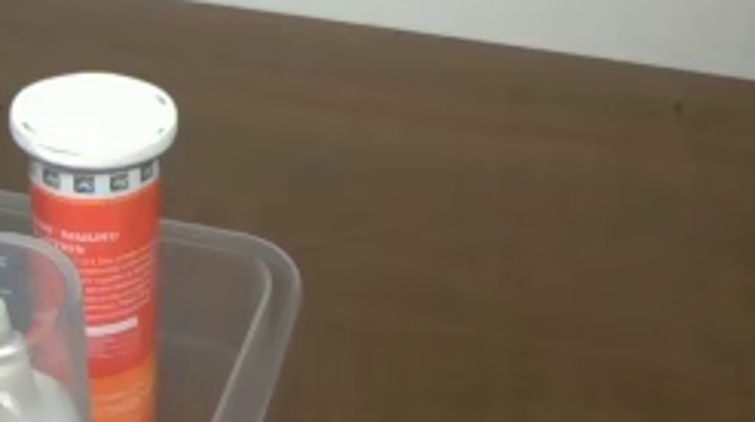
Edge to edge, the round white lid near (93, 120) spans thirty-four millimetres.
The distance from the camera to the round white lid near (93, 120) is two hundred twelve millimetres.
